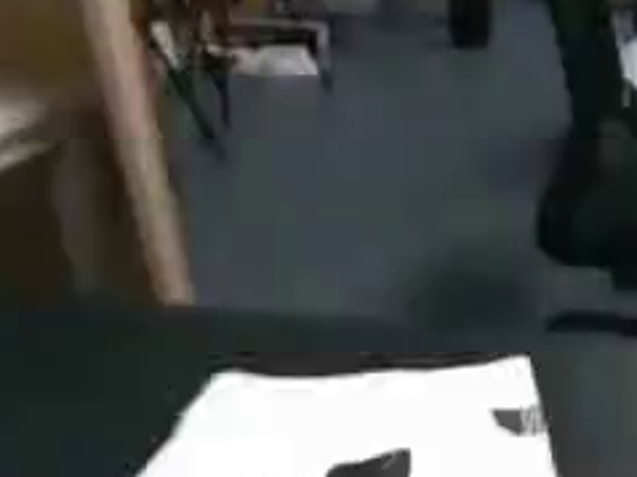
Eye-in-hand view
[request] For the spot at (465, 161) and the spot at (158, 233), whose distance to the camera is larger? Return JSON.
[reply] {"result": "spot at (465, 161)"}
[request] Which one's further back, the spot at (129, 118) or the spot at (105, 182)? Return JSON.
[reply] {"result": "spot at (105, 182)"}
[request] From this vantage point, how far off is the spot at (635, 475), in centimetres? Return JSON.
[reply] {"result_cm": 39.5}
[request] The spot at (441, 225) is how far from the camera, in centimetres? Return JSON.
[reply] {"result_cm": 287.0}
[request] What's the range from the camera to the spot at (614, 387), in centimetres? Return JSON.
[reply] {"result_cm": 46.5}
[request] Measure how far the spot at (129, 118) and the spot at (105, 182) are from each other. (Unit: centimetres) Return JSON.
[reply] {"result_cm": 21.2}
